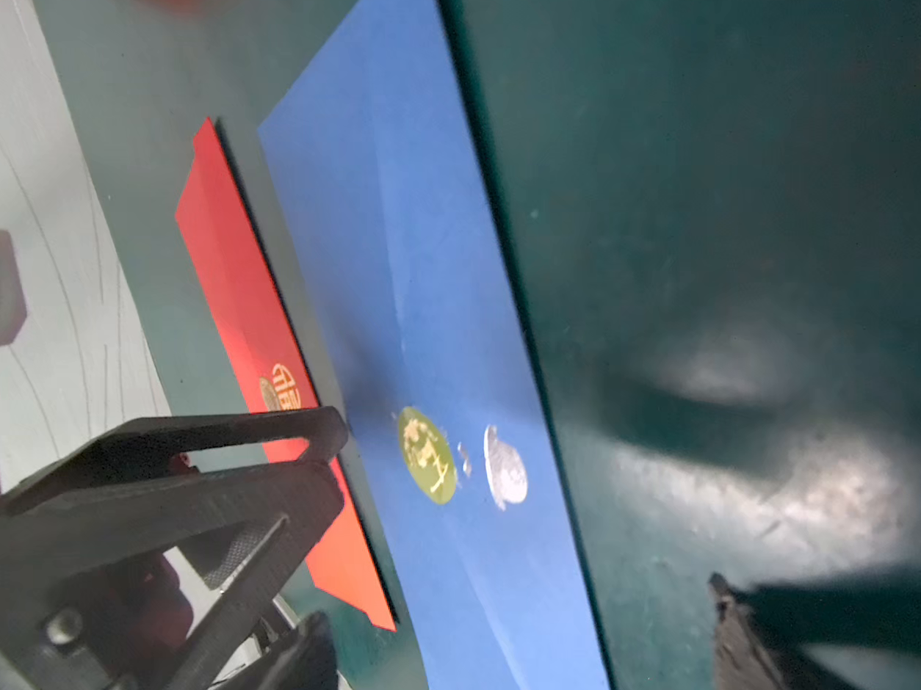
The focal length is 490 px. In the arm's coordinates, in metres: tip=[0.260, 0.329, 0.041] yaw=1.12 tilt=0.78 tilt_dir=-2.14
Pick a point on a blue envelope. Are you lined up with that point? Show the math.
Blue envelope: at (368, 145)
Where the gripper would land if lowered vertically: (605, 563)
Gap right in the picture: about -0.081 m
Gap up in the picture: about 0.083 m
Picture right, in the arm's axes = (cos(yaw), sin(yaw)) = (cos(1.12), sin(1.12)) = (0.436, 0.900)
Picture up, in the arm's axes = (-sin(yaw), cos(yaw)) = (-0.900, 0.436)
Move = gap right * picture right + gap up * picture up = -0.081 * (0.436, 0.900) + 0.083 * (-0.900, 0.436) = (-0.110, -0.037) m
Goal = tip + move = (0.260, 0.329) + (-0.110, -0.037) = (0.150, 0.292) m
Distance to move = sqrt((-0.110)^2 + (-0.037)^2) = 0.116 m
Lined up (within 0.02 m)? 0.116 >= 0.02, so no
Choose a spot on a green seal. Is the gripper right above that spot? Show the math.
Green seal: at (427, 454)
Where the gripper would land if lowered vertically: (605, 563)
Gap right in the picture: about -0.068 m
Gap up in the picture: about -0.002 m
Picture right, in the arm's axes = (cos(yaw), sin(yaw)) = (cos(1.12), sin(1.12)) = (0.436, 0.900)
Picture up, in the arm's axes = (-sin(yaw), cos(yaw)) = (-0.900, 0.436)
Move = gap right * picture right + gap up * picture up = -0.068 * (0.436, 0.900) + (-0.002) * (-0.900, 0.436) = (-0.028, -0.062) m
Goal = tip + move = (0.260, 0.329) + (-0.028, -0.062) = (0.232, 0.267) m
Distance to move = sqrt((-0.028)^2 + (-0.062)^2) = 0.068 m
Lined up (within 0.02 m)? 0.068 >= 0.02, so no
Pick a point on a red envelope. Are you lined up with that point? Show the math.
Red envelope: at (221, 240)
Where the gripper would land if lowered vertically: (605, 563)
Gap right in the picture: about -0.224 m
Gap up in the picture: about 0.045 m
Picture right, in the arm's axes = (cos(yaw), sin(yaw)) = (cos(1.12), sin(1.12)) = (0.436, 0.900)
Picture up, in the arm's axes = (-sin(yaw), cos(yaw)) = (-0.900, 0.436)
Move = gap right * picture right + gap up * picture up = -0.224 * (0.436, 0.900) + 0.045 * (-0.900, 0.436) = (-0.138, -0.182) m
Goal = tip + move = (0.260, 0.329) + (-0.138, -0.182) = (0.122, 0.147) m
Distance to move = sqrt((-0.138)^2 + (-0.182)^2) = 0.228 m
Lined up (within 0.02 m)? 0.228 >= 0.02, so no
